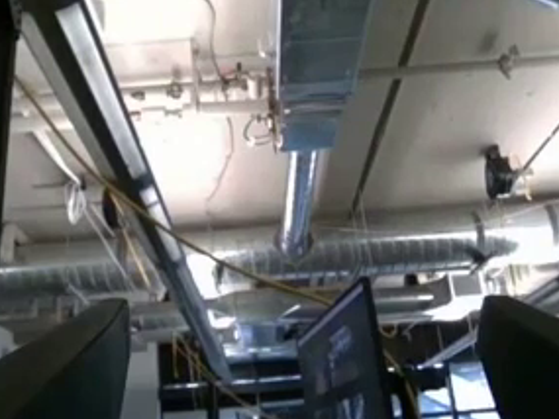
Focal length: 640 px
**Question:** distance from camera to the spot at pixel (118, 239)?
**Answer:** 398.2 centimeters

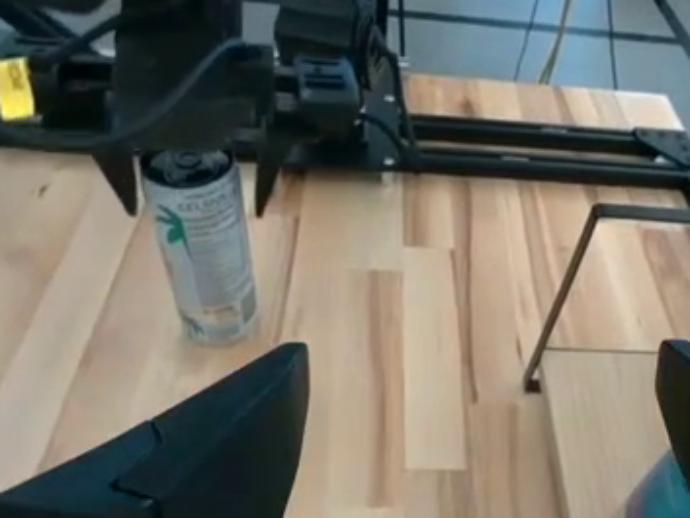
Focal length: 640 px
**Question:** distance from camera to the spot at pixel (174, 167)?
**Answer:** 38.8 centimeters

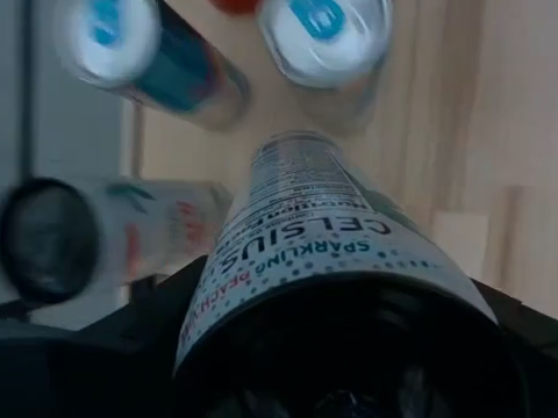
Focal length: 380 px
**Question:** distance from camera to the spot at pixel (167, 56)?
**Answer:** 18.0 centimeters

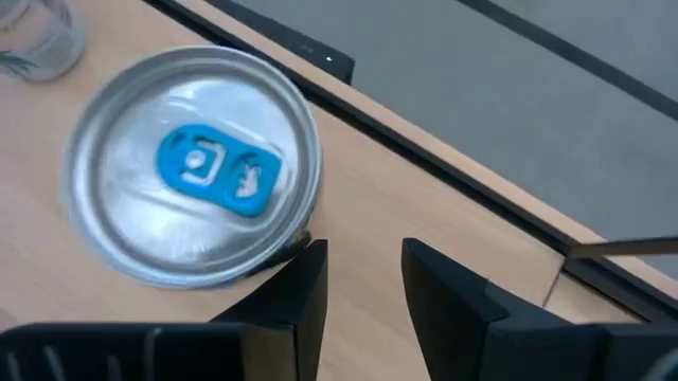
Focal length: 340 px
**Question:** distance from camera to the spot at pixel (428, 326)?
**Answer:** 8.6 centimeters

